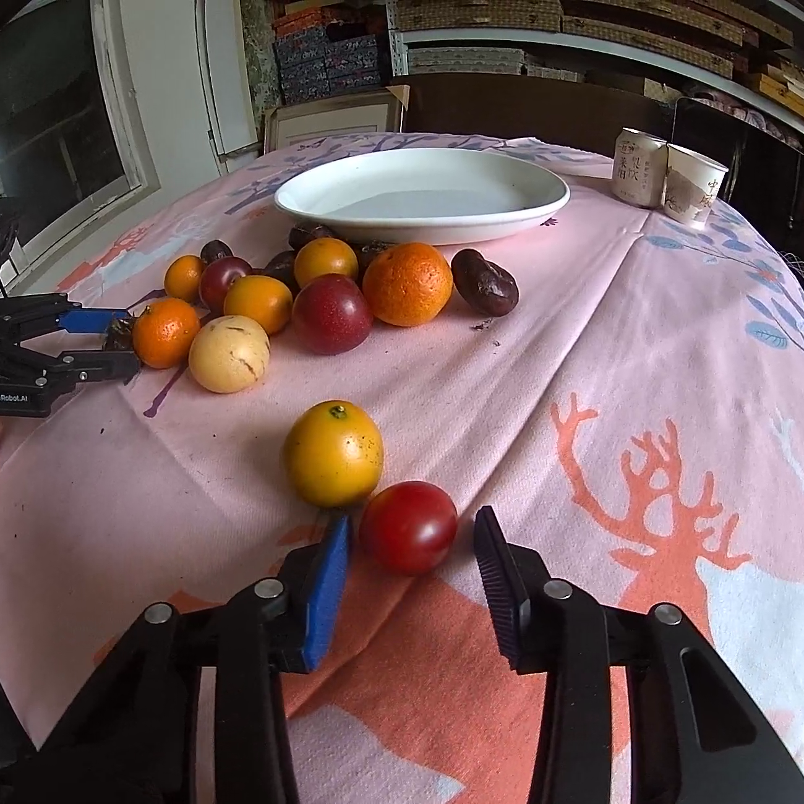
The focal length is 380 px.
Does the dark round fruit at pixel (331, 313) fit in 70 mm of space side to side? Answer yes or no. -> Yes
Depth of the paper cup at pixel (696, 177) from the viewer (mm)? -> Around 246 mm
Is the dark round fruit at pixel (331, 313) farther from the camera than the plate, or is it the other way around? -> The plate
